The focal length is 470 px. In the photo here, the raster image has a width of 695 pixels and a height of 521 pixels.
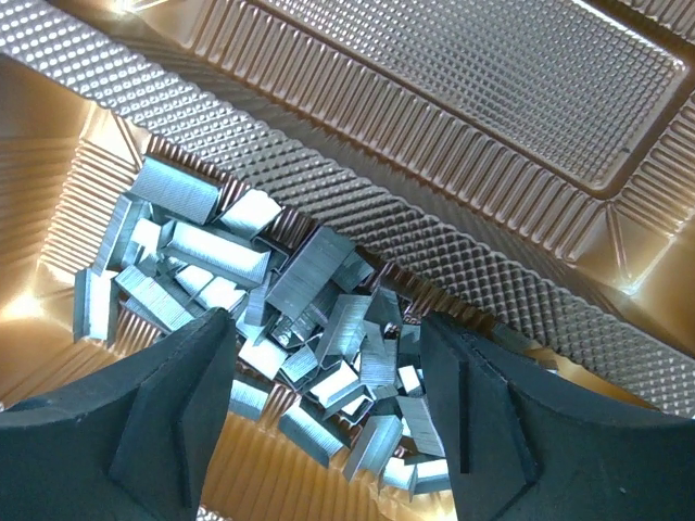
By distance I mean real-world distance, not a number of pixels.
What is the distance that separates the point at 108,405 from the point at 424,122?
0.118 metres

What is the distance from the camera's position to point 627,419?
0.061 meters

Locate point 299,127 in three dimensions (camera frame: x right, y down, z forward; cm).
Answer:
(-1.3, -3.5, 12.5)

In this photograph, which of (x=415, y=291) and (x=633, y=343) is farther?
(x=415, y=291)

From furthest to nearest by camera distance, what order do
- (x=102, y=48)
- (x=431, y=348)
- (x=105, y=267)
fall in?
(x=105, y=267) > (x=431, y=348) > (x=102, y=48)

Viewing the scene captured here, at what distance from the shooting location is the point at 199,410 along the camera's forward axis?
112mm

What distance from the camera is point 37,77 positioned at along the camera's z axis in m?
0.128

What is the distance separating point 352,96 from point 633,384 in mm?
114

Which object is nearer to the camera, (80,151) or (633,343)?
(633,343)

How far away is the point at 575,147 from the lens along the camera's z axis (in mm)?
149

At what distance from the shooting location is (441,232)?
11.5 cm

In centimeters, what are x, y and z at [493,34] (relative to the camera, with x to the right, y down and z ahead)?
(4.4, -6.8, 14.2)

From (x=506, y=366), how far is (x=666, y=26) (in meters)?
0.116

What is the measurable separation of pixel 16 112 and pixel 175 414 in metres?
0.097

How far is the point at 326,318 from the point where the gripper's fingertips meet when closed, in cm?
1.6

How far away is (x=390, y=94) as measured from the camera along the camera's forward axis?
0.147m

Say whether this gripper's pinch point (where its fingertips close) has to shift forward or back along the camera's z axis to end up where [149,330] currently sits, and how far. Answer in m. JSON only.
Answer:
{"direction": "forward", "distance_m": 0.024}

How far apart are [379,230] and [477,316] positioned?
6.3 centimetres

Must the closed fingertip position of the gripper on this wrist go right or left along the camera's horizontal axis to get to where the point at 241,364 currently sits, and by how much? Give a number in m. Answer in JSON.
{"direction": "left", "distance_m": 0.033}

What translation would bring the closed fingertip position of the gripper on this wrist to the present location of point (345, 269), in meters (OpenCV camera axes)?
(0.006, -0.015, 0.010)

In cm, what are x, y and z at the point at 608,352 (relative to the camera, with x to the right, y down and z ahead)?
(6.7, 2.3, 12.1)

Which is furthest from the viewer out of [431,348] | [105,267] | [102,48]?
[105,267]

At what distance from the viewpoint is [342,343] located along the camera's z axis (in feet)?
0.541

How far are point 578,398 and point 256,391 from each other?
121 millimetres

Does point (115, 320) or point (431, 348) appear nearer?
point (431, 348)

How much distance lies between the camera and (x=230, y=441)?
170mm

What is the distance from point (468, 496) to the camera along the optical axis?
0.104 metres
